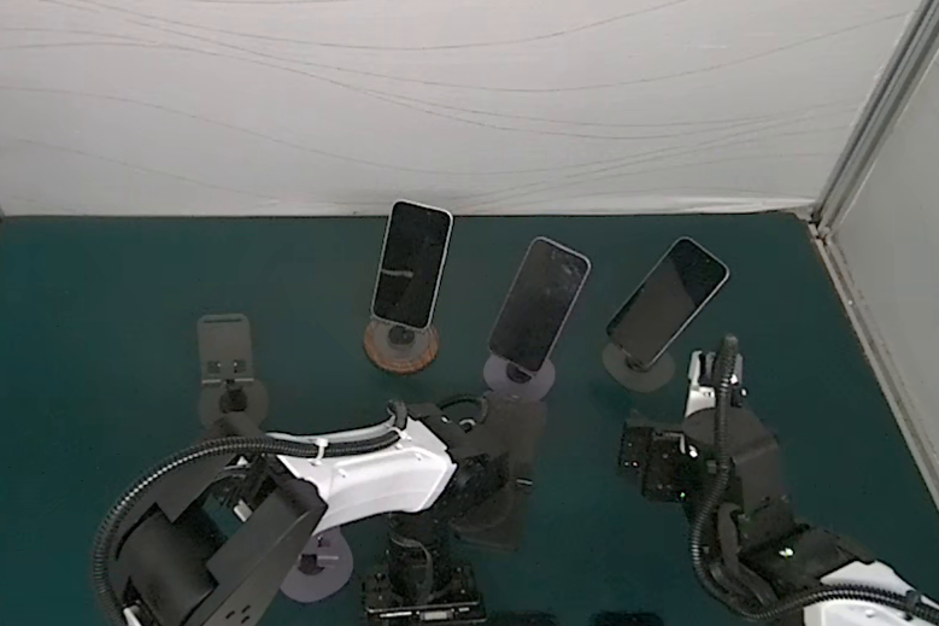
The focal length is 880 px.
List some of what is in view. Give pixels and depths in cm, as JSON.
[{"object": "phone on wooden stand", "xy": [423, 230], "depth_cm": 100.8}, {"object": "wooden round stand", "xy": [401, 350], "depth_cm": 110.0}, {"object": "grey round stand", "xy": [232, 403], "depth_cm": 105.8}]
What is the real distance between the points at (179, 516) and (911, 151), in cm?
104.8
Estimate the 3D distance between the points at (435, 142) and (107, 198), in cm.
46.5
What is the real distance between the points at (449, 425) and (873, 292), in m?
0.799
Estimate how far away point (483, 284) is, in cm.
101.6
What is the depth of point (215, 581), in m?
0.520
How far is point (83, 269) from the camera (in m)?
1.198
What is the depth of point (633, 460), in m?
0.814
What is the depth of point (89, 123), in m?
1.166
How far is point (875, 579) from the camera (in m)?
0.593
